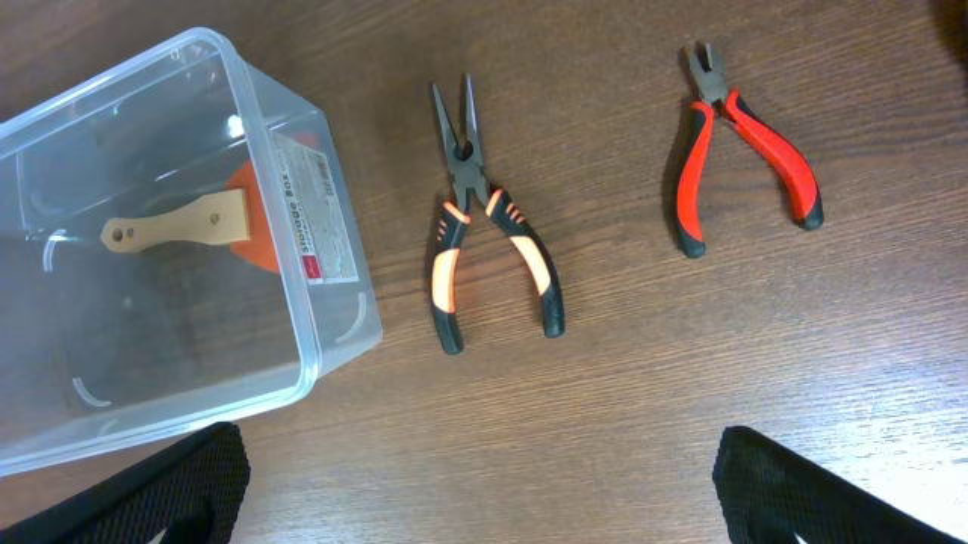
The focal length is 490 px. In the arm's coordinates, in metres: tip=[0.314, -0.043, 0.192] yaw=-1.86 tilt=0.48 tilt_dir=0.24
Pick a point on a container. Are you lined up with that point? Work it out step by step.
Container: at (167, 340)
Where the gripper would land: (566, 324)
Gap right in the image ≈ -0.298 m
Gap up in the image ≈ -0.025 m
Image right, in the arm's axes = (cos(yaw), sin(yaw)) = (cos(-1.86), sin(-1.86)) = (-0.285, -0.958)
Image up, in the arm's axes = (-sin(yaw), cos(yaw)) = (0.958, -0.285)
Move = gap right × image right + gap up × image up = -0.298 × (-0.285, -0.958) + (-0.025) × (0.958, -0.285) = (0.061, 0.293) m
Target = tip + move = (0.314, -0.043) + (0.061, 0.293) = (0.375, 0.250) m
Distance to move = √(0.061² + 0.293²) = 0.299 m
Lined up (within 0.02 m)? 0.299 ≥ 0.02, so no
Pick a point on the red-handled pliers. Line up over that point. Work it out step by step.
Red-handled pliers: at (761, 136)
Where the gripper would land: (566, 324)
Gap right in the image ≈ 0.098 m
Gap up in the image ≈ 0.101 m
Image right, in the arm's axes = (cos(yaw), sin(yaw)) = (cos(-1.86), sin(-1.86)) = (-0.285, -0.958)
Image up, in the arm's axes = (-sin(yaw), cos(yaw)) = (0.958, -0.285)
Move = gap right × image right + gap up × image up = 0.098 × (-0.285, -0.958) + 0.101 × (0.958, -0.285) = (0.069, -0.123) m
Target = tip + move = (0.314, -0.043) + (0.069, -0.123) = (0.383, -0.166) m
Distance to move = √(0.069² + (-0.123)²) = 0.141 m
Already lined up (within 0.02 m)? 0.141 ≥ 0.02, so no
